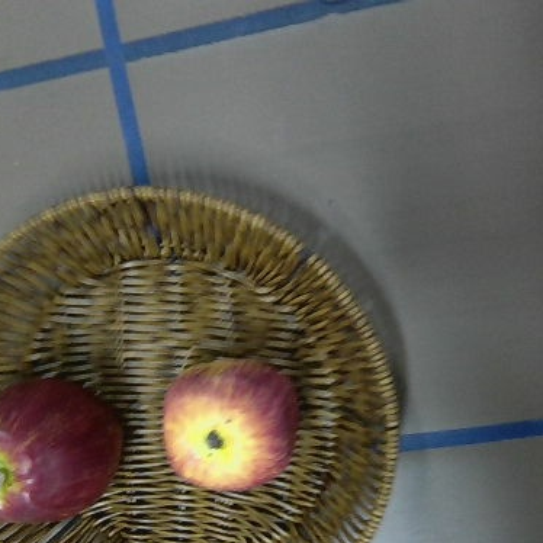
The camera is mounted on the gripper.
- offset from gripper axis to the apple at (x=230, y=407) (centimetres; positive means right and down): -6.1, 2.3
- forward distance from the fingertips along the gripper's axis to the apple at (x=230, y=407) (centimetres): 16.0
